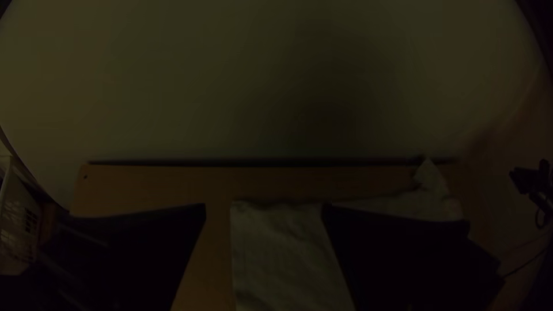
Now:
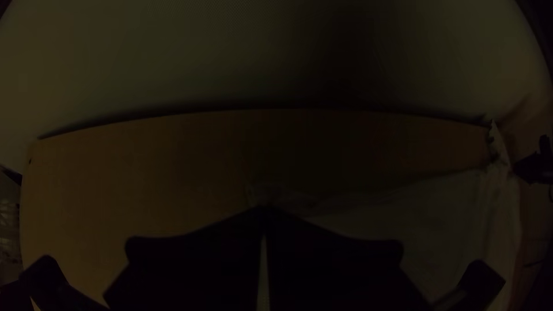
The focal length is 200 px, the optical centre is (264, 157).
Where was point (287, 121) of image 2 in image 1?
[254, 174]
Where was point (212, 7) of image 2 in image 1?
[224, 124]
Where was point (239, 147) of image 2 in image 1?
[232, 185]
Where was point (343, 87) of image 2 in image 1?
[285, 156]
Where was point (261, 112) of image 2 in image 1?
[242, 169]
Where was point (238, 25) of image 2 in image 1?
[234, 132]
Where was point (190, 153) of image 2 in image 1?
[210, 186]
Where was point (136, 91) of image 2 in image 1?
[180, 153]
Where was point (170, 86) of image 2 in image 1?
[198, 153]
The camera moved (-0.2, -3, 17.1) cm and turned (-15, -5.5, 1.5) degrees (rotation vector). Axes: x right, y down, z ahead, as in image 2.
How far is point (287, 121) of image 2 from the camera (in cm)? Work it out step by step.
In image 1: (254, 174)
Lens distortion: small
Corrected for the turn = (254, 174) rotated by (15, 5.5, -1.5) degrees = (273, 121)
Shift in x = 273 − 287 = -14 px
Pixels from centre = 273 − 264 = 9 px
Depth = (focal length × move right − pixels from centre × move ahead) / shift = (200 × (-0.2) − 9 × 17.1) / (-14) = (-40 − 153.9) / (-14) = -193.9 / (-14) = 13.8 cm
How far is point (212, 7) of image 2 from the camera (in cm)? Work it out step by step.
In image 1: (224, 124)
Lens distortion: too large to triangulate
Estimated depth ≈ 8.7 cm
